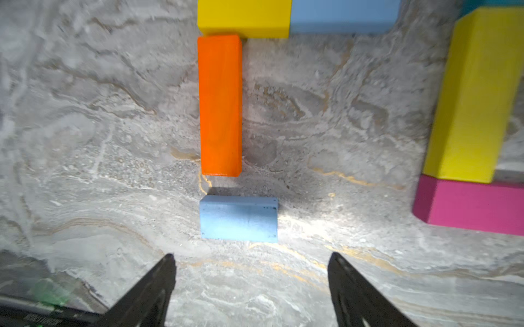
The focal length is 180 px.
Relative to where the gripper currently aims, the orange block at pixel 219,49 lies three centimetres left and ten centimetres up.
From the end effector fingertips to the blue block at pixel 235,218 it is five centimetres.
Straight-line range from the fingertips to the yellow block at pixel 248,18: fourteen centimetres.
